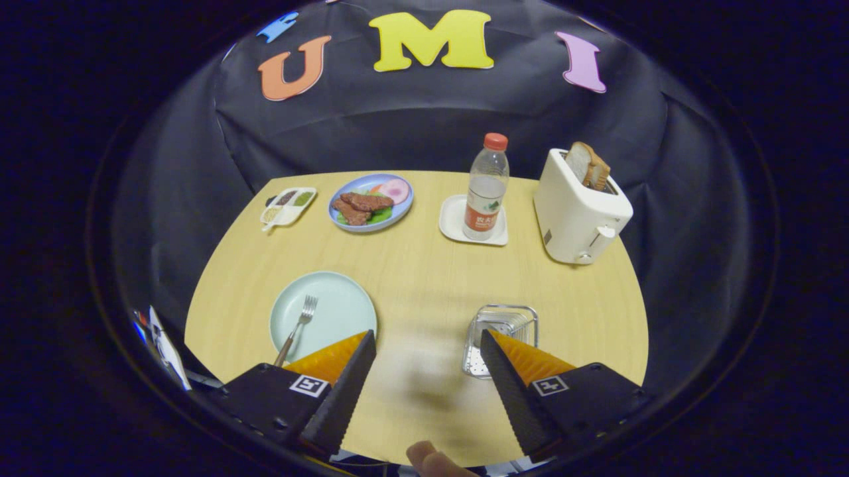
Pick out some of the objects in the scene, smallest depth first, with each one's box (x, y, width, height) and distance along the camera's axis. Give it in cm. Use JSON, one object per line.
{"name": "bread slice", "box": [565, 141, 45, 50], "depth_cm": 26.3}
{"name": "white toaster", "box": [533, 148, 100, 116], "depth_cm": 26.7}
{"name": "plastic water bottle", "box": [463, 132, 46, 108], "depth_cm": 27.3}
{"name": "metal wire basket", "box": [461, 304, 78, 75], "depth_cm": 28.6}
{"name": "light green plate", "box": [269, 271, 108, 91], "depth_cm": 31.5}
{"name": "silver fork", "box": [274, 295, 44, 71], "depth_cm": 32.1}
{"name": "cooked meat steak", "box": [332, 199, 39, 27], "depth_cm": 42.8}
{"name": "cooked meat steak", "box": [340, 193, 54, 19], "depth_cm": 44.9}
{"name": "blue oval plate", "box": [328, 173, 86, 60], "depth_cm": 52.9}

